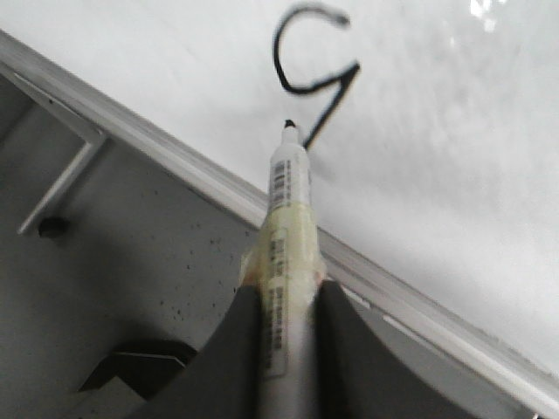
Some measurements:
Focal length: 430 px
- Point (101, 87) is how far from the camera, in millimetres? Format: JSON
- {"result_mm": 233}
- Point (36, 366) is how far from the camera, in millimetres? Format: JSON
- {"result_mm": 1028}
- Point (260, 278) is how far from the camera, in millimetres? Format: JSON
- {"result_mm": 112}
